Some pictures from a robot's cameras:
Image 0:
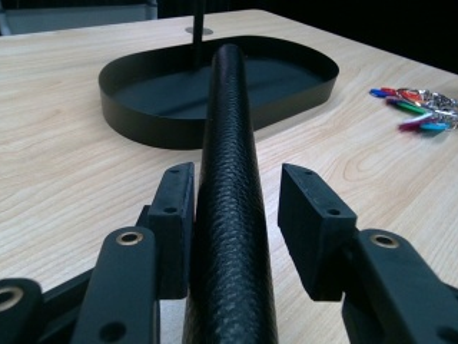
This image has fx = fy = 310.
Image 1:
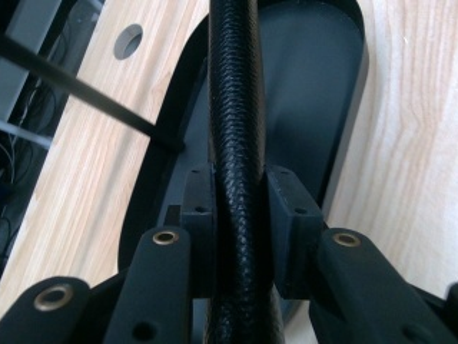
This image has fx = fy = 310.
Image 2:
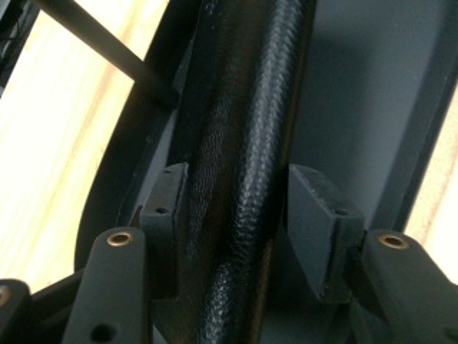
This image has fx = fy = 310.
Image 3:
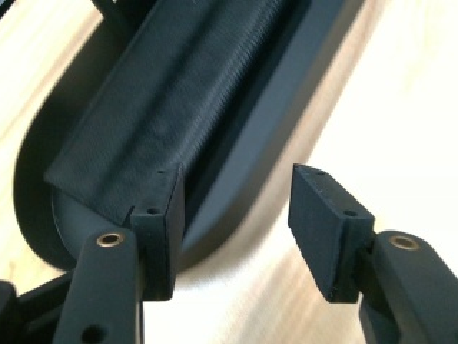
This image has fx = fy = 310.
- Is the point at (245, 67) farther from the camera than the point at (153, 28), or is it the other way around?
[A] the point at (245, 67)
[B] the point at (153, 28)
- B
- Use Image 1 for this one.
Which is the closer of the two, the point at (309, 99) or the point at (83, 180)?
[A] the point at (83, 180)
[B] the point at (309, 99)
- B
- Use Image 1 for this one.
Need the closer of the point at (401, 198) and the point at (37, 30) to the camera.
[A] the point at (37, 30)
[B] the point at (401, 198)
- B
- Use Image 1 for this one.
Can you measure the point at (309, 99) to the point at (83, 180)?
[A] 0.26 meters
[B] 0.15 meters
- A
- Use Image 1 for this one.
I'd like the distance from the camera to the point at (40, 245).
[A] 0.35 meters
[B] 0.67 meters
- A
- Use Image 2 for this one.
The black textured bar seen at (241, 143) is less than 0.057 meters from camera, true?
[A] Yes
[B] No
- B
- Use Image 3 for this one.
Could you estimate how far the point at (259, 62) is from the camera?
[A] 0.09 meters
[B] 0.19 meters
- B
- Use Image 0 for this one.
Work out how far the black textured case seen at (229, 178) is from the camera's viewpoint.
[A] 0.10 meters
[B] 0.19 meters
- A
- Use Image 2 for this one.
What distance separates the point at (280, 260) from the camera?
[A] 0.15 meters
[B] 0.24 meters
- A
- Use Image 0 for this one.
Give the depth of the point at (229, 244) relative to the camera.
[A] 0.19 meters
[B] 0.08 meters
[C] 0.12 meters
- B
